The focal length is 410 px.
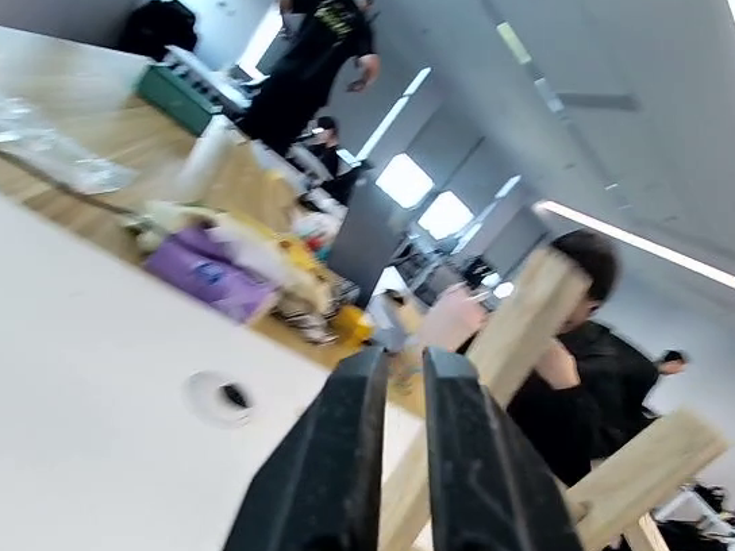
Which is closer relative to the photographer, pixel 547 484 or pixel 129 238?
pixel 547 484

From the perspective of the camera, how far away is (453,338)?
64.9cm

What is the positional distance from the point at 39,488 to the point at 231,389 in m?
0.17

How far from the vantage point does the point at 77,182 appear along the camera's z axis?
20.38 inches

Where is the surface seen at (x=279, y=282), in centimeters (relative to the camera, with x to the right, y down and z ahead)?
(-10.9, 1.1, 51.5)

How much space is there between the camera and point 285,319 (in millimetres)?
590

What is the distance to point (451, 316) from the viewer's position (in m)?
0.65

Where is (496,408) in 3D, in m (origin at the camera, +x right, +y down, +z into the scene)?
(0.022, 0.023, 0.067)

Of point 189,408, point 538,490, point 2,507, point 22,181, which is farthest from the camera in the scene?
point 22,181

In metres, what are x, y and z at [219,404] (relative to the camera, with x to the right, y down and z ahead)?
(-0.124, 0.109, 0.344)

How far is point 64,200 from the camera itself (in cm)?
46.8

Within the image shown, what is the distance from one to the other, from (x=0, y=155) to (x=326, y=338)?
0.43 metres

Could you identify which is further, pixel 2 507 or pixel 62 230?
pixel 62 230

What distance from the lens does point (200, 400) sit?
33.5 centimetres

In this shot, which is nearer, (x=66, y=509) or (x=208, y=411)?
(x=66, y=509)

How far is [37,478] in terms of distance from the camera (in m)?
0.21

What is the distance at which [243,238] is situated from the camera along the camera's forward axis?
1.683ft

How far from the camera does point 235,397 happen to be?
0.37 m

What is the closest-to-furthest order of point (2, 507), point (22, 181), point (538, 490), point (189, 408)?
point (538, 490)
point (2, 507)
point (189, 408)
point (22, 181)

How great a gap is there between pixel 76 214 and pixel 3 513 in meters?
0.35

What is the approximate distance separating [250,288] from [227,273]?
0.099 ft

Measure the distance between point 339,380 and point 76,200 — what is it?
0.53 m
